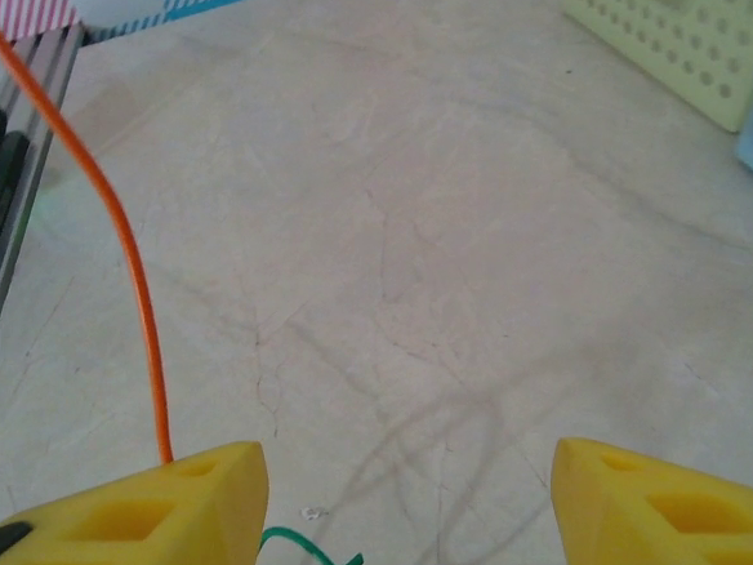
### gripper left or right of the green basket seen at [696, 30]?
left

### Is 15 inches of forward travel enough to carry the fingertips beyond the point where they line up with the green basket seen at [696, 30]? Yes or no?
yes

